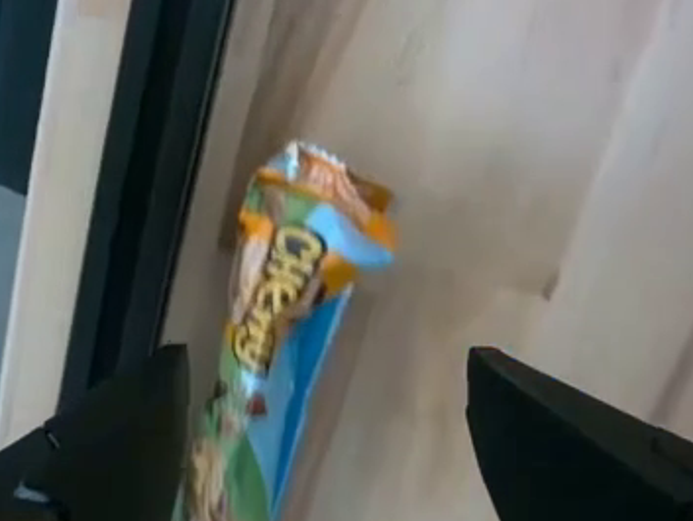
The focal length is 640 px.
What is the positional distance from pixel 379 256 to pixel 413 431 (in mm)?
62

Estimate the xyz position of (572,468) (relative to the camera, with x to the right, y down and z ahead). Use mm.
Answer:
(26, 24, 78)

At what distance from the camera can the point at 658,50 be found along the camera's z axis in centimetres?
15.8

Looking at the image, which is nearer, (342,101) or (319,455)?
(342,101)

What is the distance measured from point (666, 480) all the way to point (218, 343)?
0.121m

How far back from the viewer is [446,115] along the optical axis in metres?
0.159

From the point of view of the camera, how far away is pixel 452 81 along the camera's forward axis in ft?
0.516

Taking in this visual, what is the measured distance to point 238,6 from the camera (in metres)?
0.149

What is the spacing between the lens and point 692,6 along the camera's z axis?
157 millimetres

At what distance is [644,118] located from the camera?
0.162 m

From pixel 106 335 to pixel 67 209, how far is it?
1.29 inches

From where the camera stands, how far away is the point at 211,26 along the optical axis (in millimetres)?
138

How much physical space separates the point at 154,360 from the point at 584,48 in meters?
0.124

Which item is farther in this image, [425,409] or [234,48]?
[425,409]

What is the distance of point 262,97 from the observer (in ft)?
0.509

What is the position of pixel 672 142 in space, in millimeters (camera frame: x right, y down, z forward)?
(78, -29, 164)

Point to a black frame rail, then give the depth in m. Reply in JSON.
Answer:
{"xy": [152, 136], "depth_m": 0.138}

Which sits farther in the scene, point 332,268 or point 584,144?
point 584,144

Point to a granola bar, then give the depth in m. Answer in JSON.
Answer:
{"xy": [275, 354], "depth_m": 0.145}
